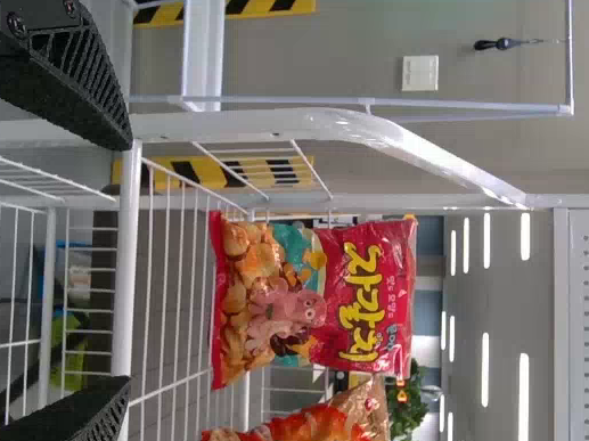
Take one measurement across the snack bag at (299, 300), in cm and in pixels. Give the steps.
True span ~ 20.8 cm
Edge pixels: (215, 300), (411, 300)
Span in pixels = 411 - 215 = 196 px
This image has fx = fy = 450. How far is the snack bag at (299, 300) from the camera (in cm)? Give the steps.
Distance = focal length * true span / span in pixels = 450 * 20.8 / 196 = 47.8 cm
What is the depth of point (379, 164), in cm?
155.9
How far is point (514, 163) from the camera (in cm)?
145.5
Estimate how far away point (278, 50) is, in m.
1.639
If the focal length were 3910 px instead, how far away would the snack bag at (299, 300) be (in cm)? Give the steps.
Distance = focal length * true span / span in pixels = 3910 * 20.8 / 196 = 414.9 cm
